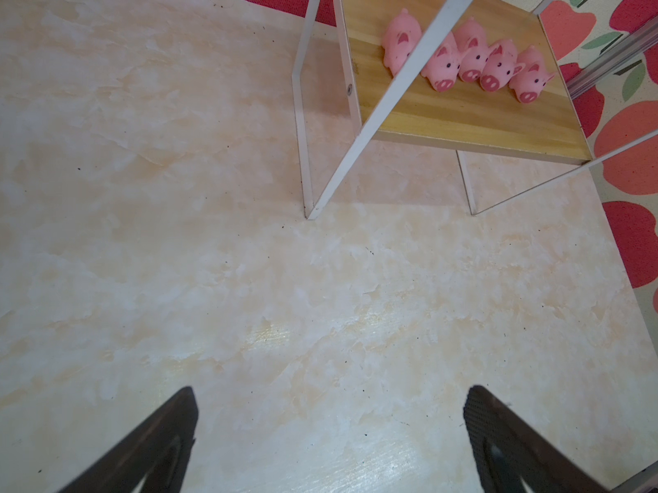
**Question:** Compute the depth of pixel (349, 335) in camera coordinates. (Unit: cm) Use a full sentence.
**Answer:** Pixel (349, 335) sits 33 centimetres from the camera.

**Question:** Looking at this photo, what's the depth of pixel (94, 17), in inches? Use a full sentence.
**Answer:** The camera sees pixel (94, 17) at a depth of 12 inches.

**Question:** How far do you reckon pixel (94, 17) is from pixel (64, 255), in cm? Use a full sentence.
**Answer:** Measured point to point, pixel (94, 17) and pixel (64, 255) are 26 centimetres apart.

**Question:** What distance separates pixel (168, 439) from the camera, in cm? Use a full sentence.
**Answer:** The z-distance from the camera to pixel (168, 439) is 8 centimetres.

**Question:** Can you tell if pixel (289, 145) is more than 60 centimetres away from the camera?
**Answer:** nope

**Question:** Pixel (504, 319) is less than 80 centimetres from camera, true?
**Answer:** yep

